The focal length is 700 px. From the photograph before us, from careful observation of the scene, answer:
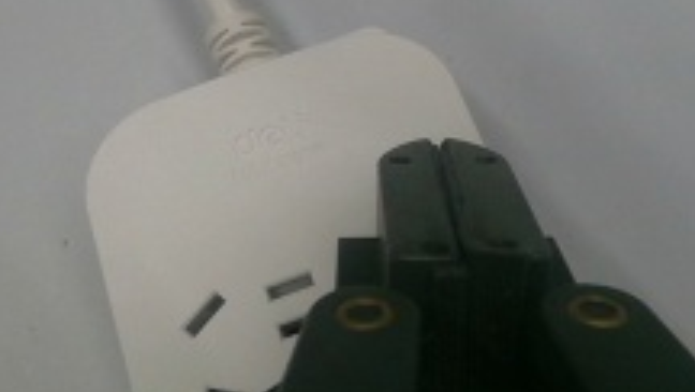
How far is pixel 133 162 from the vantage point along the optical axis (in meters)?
0.121

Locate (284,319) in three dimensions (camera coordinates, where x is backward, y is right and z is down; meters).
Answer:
(-0.113, -0.010, 0.020)

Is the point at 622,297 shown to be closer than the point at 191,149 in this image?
Yes

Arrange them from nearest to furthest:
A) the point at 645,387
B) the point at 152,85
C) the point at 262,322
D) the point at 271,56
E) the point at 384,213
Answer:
the point at 645,387 < the point at 384,213 < the point at 262,322 < the point at 271,56 < the point at 152,85

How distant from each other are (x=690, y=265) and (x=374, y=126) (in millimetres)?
75

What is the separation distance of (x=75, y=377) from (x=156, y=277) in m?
0.043

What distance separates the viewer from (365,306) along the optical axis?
74mm

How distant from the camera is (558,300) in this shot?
7.3 centimetres

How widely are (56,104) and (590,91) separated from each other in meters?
0.121

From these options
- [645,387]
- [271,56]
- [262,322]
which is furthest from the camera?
[271,56]

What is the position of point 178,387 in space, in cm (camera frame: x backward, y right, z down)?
(-11.1, -2.6, 3.0)

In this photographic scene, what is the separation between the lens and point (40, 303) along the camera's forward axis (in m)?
0.147

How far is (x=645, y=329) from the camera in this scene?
0.069m

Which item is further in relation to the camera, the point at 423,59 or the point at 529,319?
the point at 423,59

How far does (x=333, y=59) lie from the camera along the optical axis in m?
0.124

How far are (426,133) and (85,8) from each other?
96mm

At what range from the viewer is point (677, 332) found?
141mm

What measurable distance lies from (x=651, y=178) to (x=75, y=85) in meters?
0.130

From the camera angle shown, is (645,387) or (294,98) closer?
(645,387)

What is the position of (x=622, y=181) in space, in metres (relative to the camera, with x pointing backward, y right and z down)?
(-0.149, 0.059, -0.003)

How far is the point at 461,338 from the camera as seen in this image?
7.6 cm

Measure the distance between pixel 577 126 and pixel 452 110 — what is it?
0.049 m

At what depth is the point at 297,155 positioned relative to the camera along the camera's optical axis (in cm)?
12.0
